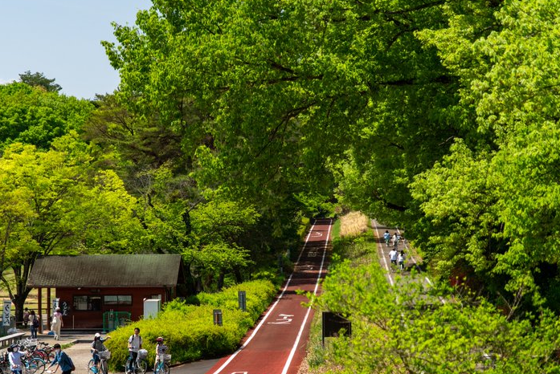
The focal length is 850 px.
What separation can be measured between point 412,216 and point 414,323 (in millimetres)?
20352

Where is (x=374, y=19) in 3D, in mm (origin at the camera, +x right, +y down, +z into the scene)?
(2956, -5263, 26975)

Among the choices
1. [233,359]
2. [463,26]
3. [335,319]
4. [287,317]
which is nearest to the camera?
[463,26]

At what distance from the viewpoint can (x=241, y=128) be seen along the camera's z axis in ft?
88.9

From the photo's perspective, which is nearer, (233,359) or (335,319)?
(335,319)

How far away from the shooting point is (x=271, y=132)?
27367mm

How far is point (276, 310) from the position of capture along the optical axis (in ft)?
180

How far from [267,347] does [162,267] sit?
41.2 ft

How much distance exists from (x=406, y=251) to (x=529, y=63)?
4.94m

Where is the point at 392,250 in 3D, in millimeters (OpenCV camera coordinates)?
(10191, 5723, 76901)

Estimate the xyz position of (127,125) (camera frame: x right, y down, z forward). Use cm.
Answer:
(-1223, -491, 6823)

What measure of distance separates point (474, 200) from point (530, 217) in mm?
6024

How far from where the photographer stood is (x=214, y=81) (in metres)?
26.8

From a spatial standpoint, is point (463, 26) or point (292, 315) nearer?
point (463, 26)

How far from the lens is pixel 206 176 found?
28.8m

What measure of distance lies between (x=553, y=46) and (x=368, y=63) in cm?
1037

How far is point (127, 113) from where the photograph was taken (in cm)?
6877

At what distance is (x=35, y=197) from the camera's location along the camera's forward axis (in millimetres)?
53390

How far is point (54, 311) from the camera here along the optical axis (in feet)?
159

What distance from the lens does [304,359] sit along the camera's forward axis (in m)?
36.6

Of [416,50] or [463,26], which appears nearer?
[463,26]

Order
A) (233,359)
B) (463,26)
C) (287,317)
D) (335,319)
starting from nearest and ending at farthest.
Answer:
(463,26) → (335,319) → (233,359) → (287,317)

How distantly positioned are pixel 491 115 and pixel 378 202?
1673cm
